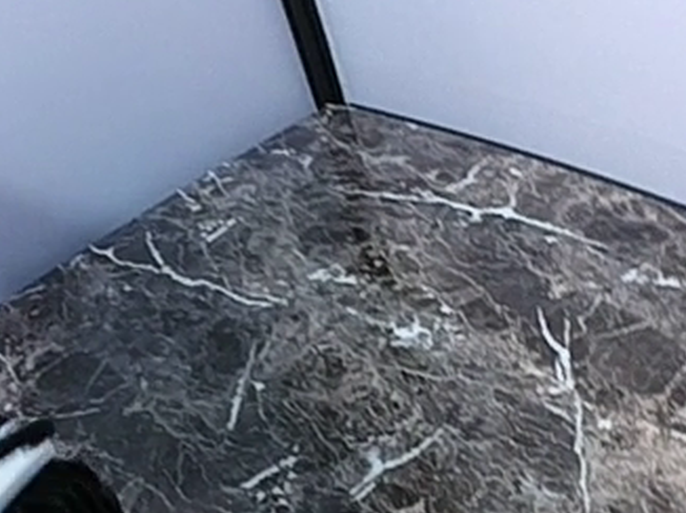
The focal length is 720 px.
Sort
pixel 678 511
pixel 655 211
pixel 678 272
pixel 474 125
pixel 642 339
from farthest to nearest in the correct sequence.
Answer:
pixel 474 125, pixel 655 211, pixel 678 272, pixel 642 339, pixel 678 511

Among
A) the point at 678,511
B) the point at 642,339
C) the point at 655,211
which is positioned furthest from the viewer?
the point at 655,211

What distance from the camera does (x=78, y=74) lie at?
0.74 m

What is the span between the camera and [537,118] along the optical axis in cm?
67.7

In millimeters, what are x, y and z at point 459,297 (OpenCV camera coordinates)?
(87, 30, 532)

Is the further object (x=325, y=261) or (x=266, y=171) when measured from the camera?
(x=266, y=171)

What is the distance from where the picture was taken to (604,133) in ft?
2.03

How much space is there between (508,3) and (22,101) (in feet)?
1.63

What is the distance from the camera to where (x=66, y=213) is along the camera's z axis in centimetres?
76.0

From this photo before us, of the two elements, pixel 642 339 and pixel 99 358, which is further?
pixel 99 358

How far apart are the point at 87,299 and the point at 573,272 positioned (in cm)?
44.3

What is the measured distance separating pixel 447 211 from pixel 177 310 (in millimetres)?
250

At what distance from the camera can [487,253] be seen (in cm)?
56.8

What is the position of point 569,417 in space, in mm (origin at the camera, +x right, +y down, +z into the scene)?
(138, 94, 414)

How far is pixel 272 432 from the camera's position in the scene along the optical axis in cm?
46.3

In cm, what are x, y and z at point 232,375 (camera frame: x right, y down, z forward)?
(-8.1, 8.7, 52.1)

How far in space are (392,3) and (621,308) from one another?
44.3 cm

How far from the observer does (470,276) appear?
0.55 meters

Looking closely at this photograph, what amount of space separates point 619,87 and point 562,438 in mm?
327

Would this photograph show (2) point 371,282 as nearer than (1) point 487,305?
No

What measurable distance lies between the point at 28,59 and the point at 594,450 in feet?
2.12

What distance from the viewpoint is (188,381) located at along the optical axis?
0.53 metres

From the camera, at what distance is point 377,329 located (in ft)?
1.72
